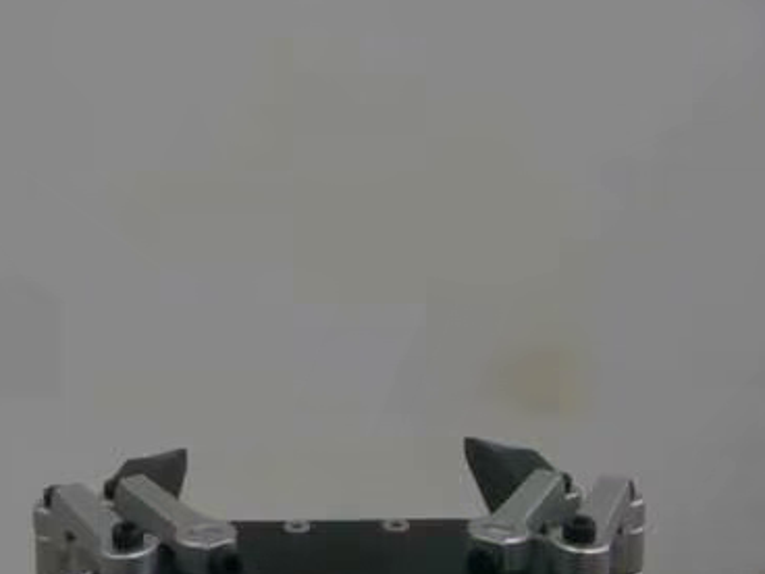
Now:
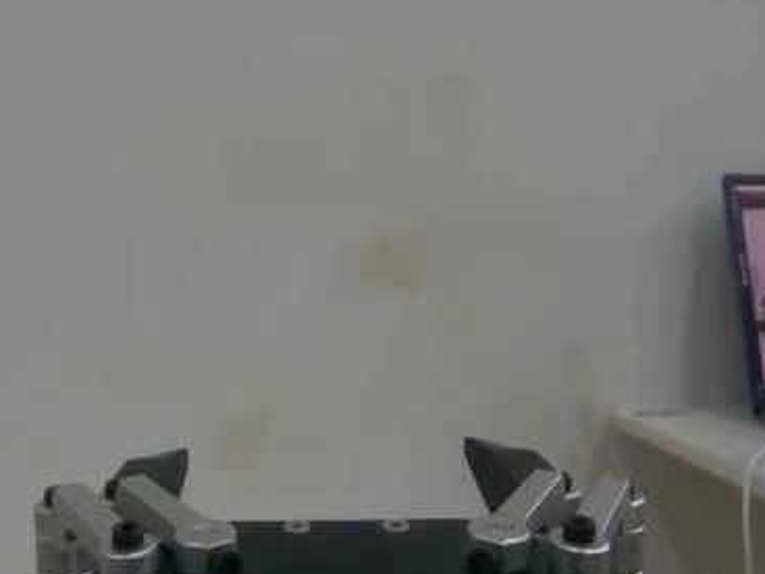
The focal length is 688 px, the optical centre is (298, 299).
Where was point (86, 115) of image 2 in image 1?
[194, 195]
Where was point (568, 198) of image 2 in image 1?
[741, 311]
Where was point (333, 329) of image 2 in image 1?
[450, 448]
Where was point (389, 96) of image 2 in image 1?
[526, 187]
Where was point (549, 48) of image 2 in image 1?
[717, 139]
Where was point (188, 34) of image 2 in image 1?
[307, 115]
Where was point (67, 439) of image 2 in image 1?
hidden
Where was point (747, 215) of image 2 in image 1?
out of view
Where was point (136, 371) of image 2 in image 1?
[222, 477]
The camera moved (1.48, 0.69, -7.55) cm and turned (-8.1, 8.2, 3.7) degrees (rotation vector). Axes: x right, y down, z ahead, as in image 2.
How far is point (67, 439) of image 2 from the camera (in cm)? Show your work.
Same point in image 1: hidden, so can't triangulate
Estimated depth ≈ 67.5 cm
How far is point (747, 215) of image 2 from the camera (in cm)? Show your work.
Same point in image 1: out of view, so can't triangulate
Estimated depth ≈ 70.8 cm
